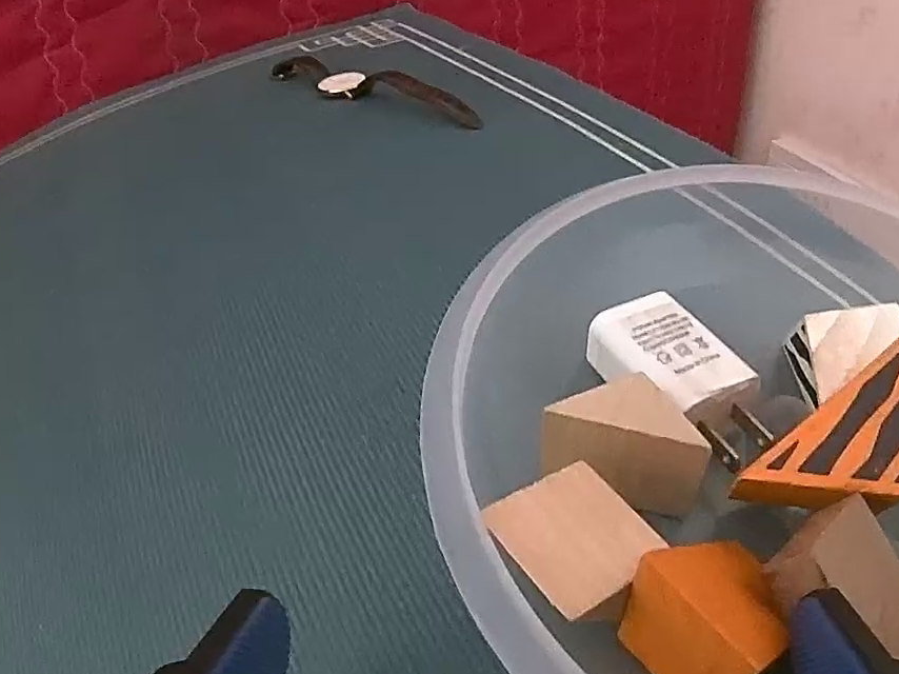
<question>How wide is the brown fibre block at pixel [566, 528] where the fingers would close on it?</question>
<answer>1.1 inches</answer>
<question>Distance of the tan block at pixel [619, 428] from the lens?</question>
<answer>5.6 inches</answer>
